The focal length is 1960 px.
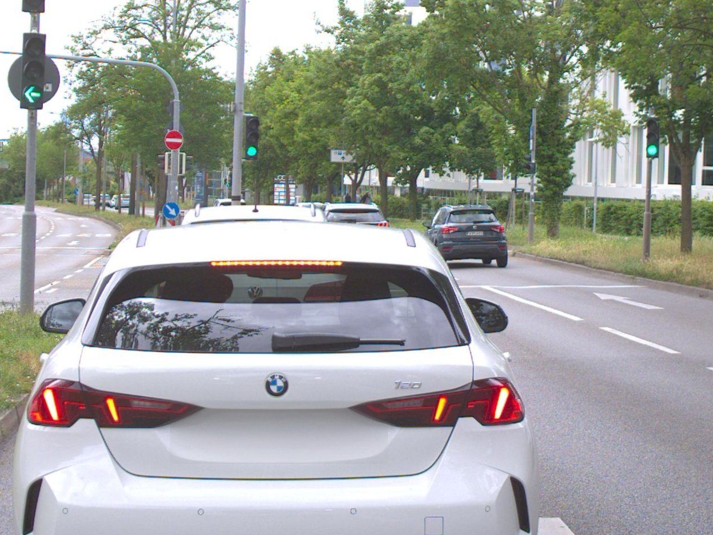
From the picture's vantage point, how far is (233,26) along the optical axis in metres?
76.5

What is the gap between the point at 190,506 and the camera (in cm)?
615

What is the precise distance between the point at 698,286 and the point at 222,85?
33.8m

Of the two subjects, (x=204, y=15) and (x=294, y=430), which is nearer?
(x=294, y=430)

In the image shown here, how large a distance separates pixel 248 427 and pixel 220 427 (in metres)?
0.09

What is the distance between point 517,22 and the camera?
62179 mm

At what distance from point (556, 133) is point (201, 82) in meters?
11.9

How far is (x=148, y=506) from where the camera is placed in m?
6.16

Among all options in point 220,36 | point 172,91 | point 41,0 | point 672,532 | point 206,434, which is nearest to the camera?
point 206,434

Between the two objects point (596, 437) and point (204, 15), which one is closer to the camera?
point (596, 437)

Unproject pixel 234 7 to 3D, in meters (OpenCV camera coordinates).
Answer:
(-4.79, -10.16, 76.79)

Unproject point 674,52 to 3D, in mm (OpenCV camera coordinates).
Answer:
(6072, -4068, 37436)

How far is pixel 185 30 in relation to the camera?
66052 mm

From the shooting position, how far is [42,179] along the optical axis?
22253mm

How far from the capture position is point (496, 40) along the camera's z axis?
206 ft

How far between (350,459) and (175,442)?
1.84 feet

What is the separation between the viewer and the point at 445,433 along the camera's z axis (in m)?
6.26

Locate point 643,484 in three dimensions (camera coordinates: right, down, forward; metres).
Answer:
(1.63, 1.23, 11.20)

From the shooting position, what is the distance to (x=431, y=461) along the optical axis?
6.24m

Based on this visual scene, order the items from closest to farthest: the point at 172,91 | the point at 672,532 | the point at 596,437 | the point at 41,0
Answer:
the point at 672,532 → the point at 596,437 → the point at 41,0 → the point at 172,91

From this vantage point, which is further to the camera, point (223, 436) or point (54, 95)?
point (54, 95)

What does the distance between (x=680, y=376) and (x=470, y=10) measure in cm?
4489

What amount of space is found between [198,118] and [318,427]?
58.0 metres
